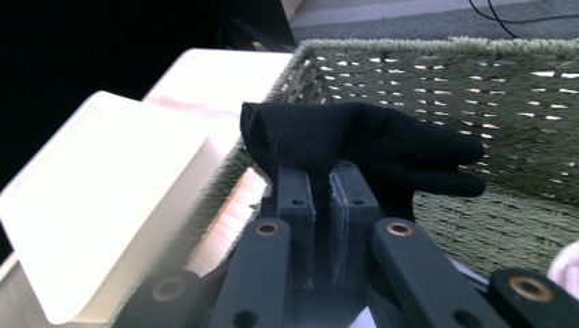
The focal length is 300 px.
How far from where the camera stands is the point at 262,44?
4.670ft

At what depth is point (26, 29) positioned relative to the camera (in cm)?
98.7

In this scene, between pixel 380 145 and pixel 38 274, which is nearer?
pixel 380 145

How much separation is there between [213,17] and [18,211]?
52.03 inches

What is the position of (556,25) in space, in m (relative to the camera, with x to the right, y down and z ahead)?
(0.885, -0.455, 0.978)

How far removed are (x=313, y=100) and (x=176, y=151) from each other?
22.1 centimetres

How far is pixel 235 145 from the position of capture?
0.18 meters

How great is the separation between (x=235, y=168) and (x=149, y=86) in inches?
53.84

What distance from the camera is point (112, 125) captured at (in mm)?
437

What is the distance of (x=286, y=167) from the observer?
101 millimetres

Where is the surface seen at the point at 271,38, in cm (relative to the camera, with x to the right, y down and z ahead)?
(-8.6, -59.0, 141.1)

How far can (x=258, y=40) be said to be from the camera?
1.41 metres

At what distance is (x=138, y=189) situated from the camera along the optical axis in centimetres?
35.1

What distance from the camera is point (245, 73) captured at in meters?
0.43

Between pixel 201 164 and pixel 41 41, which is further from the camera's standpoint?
pixel 41 41

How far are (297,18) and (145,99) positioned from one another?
1.42 meters

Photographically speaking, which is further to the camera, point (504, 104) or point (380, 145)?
point (504, 104)

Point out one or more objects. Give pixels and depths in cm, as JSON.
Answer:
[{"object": "basket wall", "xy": [519, 103], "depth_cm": 15.3}, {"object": "black cloth", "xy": [355, 140], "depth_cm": 10.8}]
